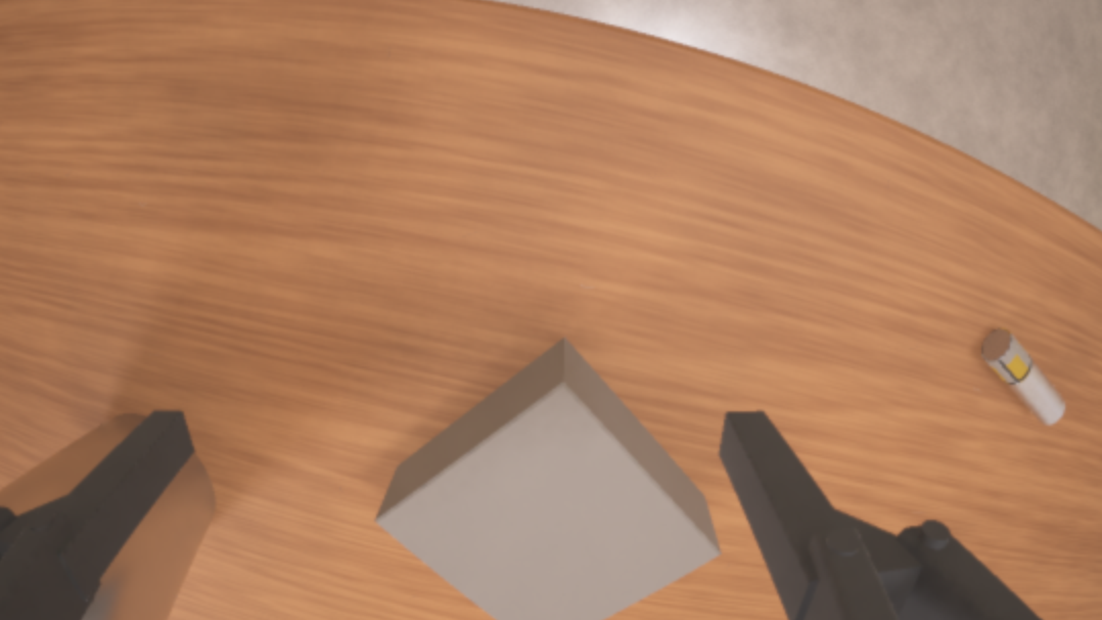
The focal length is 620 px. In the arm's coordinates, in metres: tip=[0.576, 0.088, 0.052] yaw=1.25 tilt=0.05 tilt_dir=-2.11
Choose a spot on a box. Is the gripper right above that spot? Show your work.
Box: pixel (551, 504)
Going straight down, the gripper lands at: (493, 286)
Error right in the image ≈ 0.018 m
Error up in the image ≈ -0.056 m
Image right, in the arm's axes = (cos(yaw), sin(yaw)) = (cos(1.25), sin(1.25)) = (0.315, 0.949)
Image up, in the arm's axes = (-sin(yaw), cos(yaw)) = (-0.949, 0.315)
Move = error right × image right + error up × image up = 0.018 × (0.315, 0.949) + (-0.056) × (-0.949, 0.315) = (0.059, -0.001) m
New position = tip + move = (0.576, 0.088) + (0.059, -0.001) = (0.635, 0.087) m
Distance to move = √(0.059² + (-0.001)²) = 0.059 m
Lined up (within 0.02 m)? 0.059 ≥ 0.02, so no
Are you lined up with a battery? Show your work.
Battery: pixel (1023, 375)
Going straight down, the gripper lands at: (493, 286)
Error right in the image ≈ 0.188 m
Error up in the image ≈ -0.020 m
Image right, in the arm's axes = (cos(yaw), sin(yaw)) = (cos(1.25), sin(1.25)) = (0.315, 0.949)
Image up, in the arm's axes = (-sin(yaw), cos(yaw)) = (-0.949, 0.315)
Move = error right × image right + error up × image up = 0.188 × (0.315, 0.949) + (-0.020) × (-0.949, 0.315) = (0.078, 0.172) m
New position = tip + move = (0.576, 0.088) + (0.078, 0.172) = (0.654, 0.260) m
Distance to move = √(0.078² + 0.172²) = 0.189 m
Lined up (within 0.02 m)? 0.189 ≥ 0.02, so no
